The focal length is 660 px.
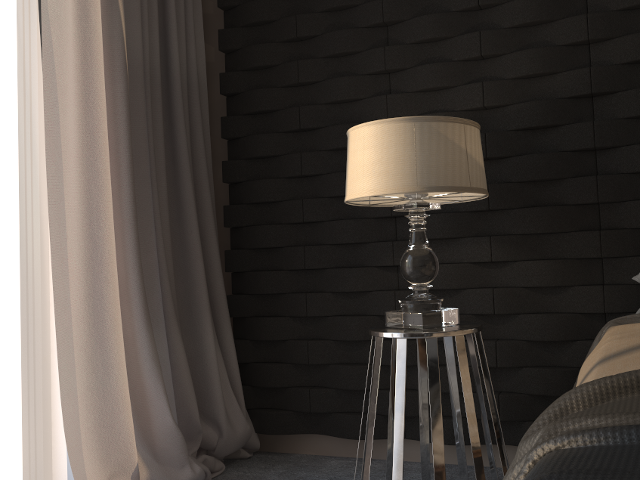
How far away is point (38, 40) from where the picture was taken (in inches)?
86.6

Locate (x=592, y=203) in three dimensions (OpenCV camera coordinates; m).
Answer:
(1.00, -0.13, 2.35)

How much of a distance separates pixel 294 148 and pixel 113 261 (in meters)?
0.94

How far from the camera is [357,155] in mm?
2021

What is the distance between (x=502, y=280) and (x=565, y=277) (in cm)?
24

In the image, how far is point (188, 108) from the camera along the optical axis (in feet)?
9.64

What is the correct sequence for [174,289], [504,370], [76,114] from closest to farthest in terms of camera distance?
1. [76,114]
2. [504,370]
3. [174,289]

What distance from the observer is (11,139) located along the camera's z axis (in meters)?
2.06

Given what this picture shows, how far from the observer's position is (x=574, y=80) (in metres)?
2.35

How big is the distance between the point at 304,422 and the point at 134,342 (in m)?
0.85

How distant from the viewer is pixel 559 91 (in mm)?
2390

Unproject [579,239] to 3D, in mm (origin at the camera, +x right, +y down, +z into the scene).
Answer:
(945, -2, 2342)

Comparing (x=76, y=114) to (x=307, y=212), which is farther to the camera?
(x=307, y=212)

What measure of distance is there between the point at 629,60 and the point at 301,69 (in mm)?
1326

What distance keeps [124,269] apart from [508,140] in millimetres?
1470

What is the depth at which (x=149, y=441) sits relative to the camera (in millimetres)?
2442

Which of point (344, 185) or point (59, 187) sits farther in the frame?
point (344, 185)

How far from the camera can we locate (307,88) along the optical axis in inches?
114

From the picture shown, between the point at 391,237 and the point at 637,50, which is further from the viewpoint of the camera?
the point at 391,237

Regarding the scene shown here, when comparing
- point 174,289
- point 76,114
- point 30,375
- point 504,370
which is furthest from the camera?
point 174,289

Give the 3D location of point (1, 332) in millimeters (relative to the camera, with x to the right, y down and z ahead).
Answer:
(-905, 262, 2024)

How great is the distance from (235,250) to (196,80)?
77 cm

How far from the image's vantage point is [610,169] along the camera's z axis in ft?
7.60
